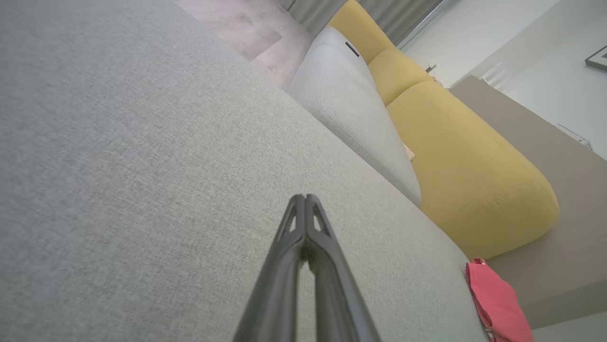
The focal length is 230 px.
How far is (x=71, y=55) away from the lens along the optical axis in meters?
0.17

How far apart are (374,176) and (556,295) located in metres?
0.78

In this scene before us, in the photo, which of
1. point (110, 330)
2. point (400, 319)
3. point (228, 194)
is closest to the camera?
point (110, 330)

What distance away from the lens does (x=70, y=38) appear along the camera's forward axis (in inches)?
7.10

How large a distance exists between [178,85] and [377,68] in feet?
7.86

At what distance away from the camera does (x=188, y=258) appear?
0.15 meters

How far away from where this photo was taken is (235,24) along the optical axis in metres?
1.50

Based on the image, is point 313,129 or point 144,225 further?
point 313,129

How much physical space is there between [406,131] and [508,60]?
1093 millimetres

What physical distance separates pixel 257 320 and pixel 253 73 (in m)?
0.39

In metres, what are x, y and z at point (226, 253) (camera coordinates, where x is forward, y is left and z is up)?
(0.169, 0.056, -0.053)

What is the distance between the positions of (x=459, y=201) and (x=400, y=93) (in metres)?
1.13

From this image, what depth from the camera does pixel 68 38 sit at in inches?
7.08

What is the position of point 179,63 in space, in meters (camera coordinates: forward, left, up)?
(0.252, 0.137, 0.129)

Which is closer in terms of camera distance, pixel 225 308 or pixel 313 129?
pixel 225 308

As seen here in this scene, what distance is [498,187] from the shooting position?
716 mm

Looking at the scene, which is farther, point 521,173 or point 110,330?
point 521,173

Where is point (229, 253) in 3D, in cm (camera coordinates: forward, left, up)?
(17.1, 5.4, -5.4)

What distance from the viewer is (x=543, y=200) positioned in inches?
26.87

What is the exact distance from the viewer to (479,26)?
1900 millimetres

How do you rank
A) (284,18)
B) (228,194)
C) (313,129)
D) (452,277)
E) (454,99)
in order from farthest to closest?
(284,18)
(454,99)
(452,277)
(313,129)
(228,194)

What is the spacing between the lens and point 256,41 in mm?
1586

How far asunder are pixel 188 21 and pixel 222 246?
0.35m
